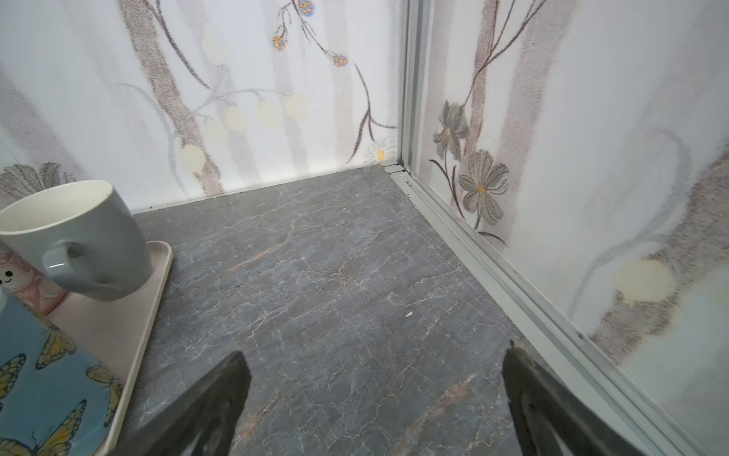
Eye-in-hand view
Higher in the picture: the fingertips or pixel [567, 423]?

the fingertips

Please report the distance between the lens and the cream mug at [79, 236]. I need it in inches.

8.7

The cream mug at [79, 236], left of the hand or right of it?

left

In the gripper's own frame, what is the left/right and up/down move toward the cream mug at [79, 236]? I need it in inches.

left 9.9, down 1.0

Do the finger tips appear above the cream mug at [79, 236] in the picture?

no

